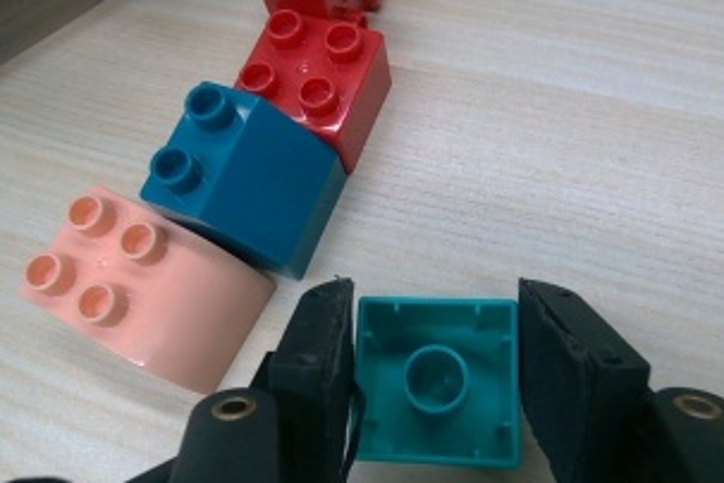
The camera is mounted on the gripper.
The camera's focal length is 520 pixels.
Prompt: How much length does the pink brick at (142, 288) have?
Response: My estimate is 5.0 centimeters.

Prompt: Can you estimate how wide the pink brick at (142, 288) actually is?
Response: About 3.1 centimeters across.

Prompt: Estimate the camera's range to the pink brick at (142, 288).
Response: It's about 11.7 centimeters away.

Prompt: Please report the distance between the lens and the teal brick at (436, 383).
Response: The camera is 9.5 centimeters from the teal brick at (436, 383).

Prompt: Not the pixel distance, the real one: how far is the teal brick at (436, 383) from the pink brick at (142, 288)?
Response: They're about 7.0 centimeters apart.

